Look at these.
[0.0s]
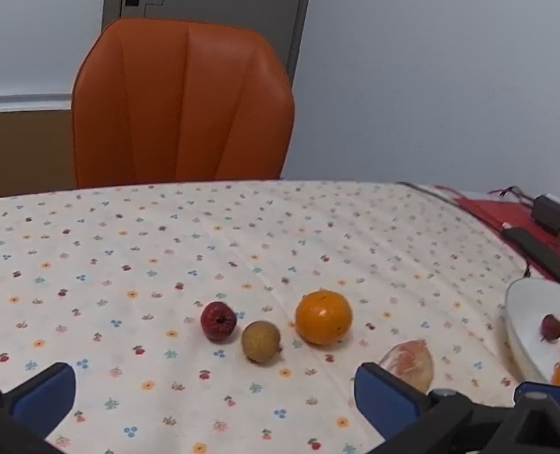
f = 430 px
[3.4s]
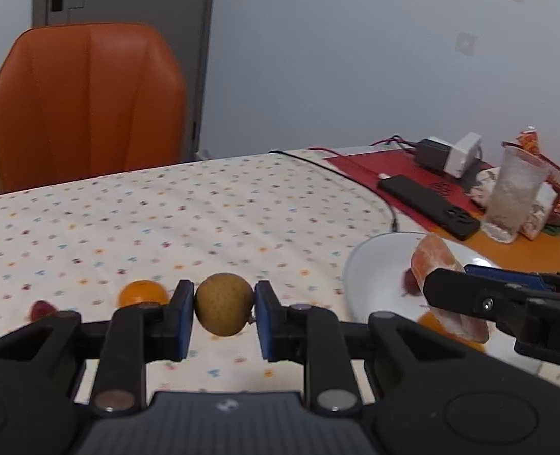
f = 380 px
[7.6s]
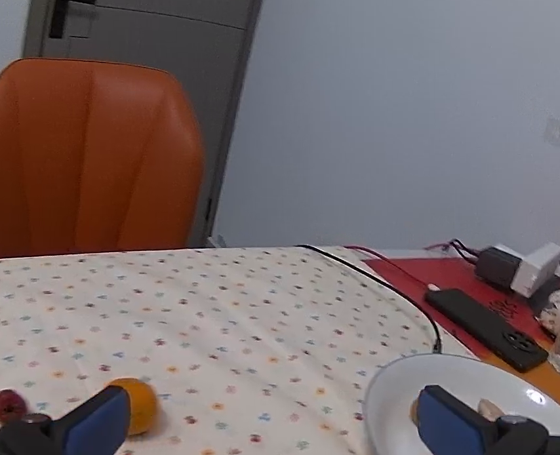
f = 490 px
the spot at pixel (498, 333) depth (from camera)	54 cm
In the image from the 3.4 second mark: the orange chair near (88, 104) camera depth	82 cm
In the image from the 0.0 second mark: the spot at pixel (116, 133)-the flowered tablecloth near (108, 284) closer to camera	the flowered tablecloth near (108, 284)
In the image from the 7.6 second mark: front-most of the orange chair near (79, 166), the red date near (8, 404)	the red date
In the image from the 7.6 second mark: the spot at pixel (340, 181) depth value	146 cm
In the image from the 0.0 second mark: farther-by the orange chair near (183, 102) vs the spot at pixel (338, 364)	64 cm
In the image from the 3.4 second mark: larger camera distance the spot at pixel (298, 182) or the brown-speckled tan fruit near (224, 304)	the spot at pixel (298, 182)
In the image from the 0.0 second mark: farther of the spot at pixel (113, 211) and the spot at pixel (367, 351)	the spot at pixel (113, 211)
